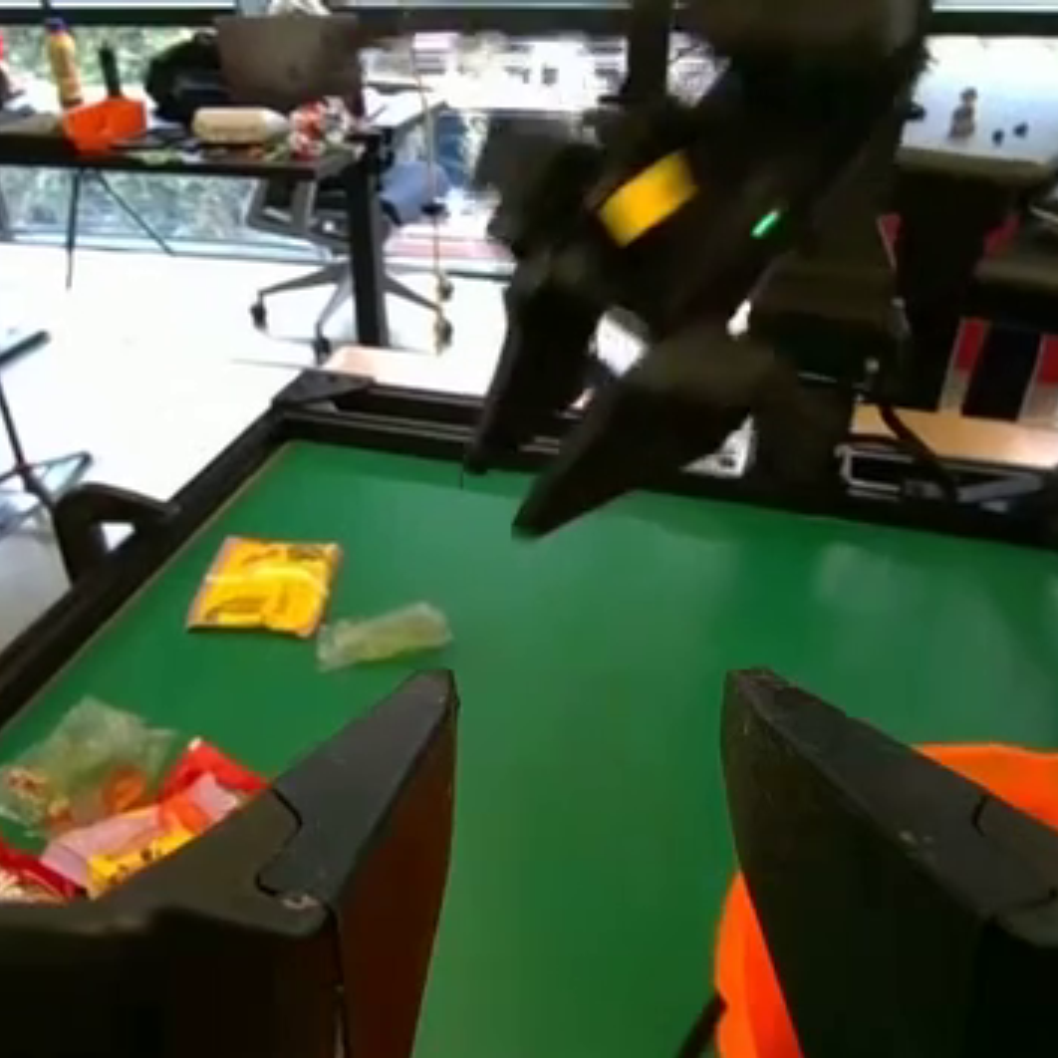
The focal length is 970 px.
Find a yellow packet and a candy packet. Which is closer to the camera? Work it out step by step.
Yellow packet: at (267, 581), depth ≈ 55.1 cm
Candy packet: at (76, 781), depth ≈ 42.6 cm
Compare the depths: 42.6 < 55.1
Closer: candy packet
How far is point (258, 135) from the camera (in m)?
1.893
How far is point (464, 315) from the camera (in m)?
3.118
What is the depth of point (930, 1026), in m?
0.064
